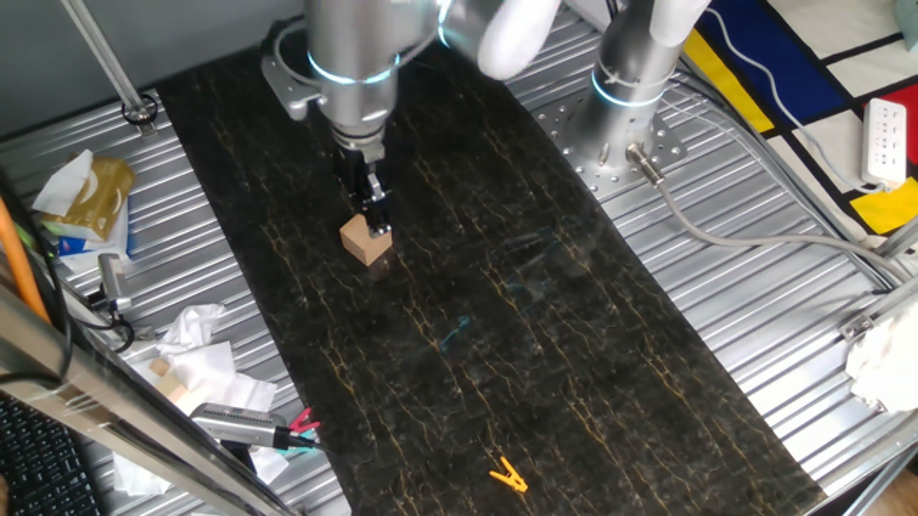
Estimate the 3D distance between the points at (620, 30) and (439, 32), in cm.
39.0
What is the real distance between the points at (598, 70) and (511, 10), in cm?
45.7
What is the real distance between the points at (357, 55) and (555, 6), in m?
0.213
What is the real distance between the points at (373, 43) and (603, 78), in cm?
50.4
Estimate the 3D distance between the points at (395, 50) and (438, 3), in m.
0.074
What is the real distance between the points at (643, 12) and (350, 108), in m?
0.451
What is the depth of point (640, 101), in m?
1.070
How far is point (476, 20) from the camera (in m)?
0.671
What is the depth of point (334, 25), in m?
0.660
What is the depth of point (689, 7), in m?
0.903
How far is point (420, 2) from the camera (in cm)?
67.8
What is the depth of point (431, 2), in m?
0.682
